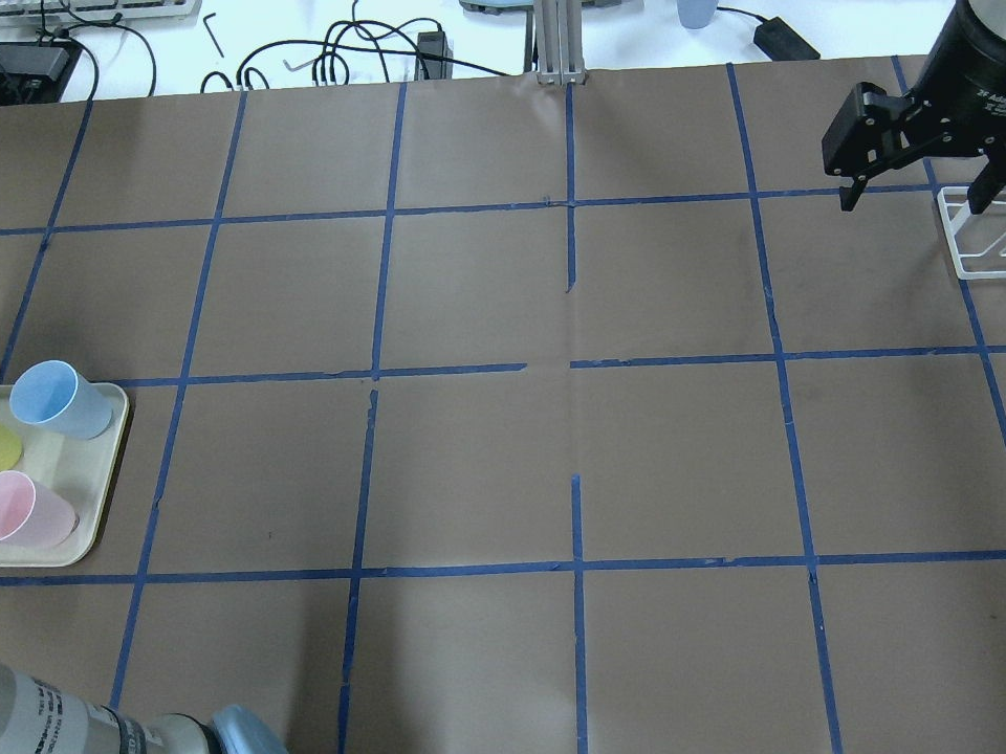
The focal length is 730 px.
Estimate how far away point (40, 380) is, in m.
0.84
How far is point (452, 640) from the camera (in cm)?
76.4
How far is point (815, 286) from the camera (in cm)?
91.1
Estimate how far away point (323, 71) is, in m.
1.17
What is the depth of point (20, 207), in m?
1.04
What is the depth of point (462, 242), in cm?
96.6
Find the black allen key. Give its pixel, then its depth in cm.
(210, 16), 128.8 cm
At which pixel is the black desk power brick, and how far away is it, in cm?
(772, 36), 116.6 cm
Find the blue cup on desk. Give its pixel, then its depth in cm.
(693, 14), 118.2 cm
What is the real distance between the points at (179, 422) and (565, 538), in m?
0.48
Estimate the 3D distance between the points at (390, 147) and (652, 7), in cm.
53.0
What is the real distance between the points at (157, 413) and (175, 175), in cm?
37.1
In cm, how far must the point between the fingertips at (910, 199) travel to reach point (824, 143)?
9.7
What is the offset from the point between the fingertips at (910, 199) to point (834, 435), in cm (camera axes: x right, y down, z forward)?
5.6, 19.7, 29.4
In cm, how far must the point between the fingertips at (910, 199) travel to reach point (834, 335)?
35.9
